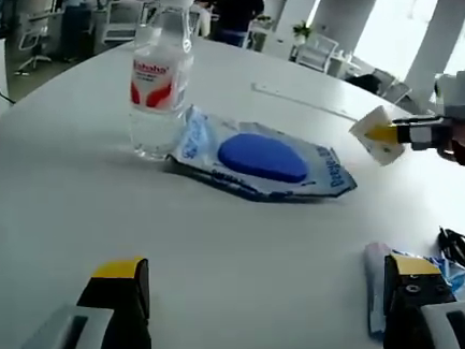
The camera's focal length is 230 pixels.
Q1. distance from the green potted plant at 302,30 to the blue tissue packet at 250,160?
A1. 3677 millimeters

